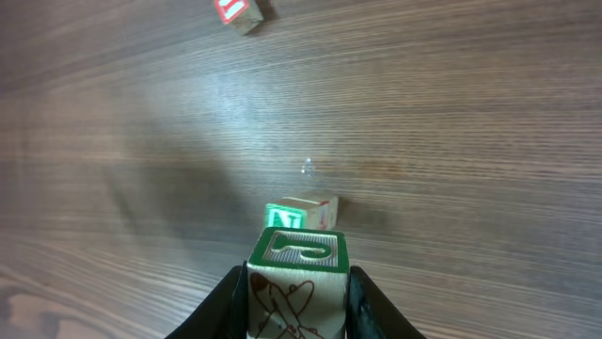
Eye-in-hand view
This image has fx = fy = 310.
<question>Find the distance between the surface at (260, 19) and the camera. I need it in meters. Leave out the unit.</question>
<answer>0.307</answer>
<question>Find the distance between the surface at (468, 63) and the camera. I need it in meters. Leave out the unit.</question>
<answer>0.244</answer>
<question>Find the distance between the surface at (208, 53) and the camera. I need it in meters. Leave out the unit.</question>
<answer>0.338</answer>
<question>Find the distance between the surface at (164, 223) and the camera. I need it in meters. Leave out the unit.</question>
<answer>0.368</answer>
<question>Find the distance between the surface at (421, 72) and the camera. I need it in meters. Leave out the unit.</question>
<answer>0.257</answer>
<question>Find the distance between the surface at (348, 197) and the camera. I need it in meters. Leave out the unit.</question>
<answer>0.283</answer>
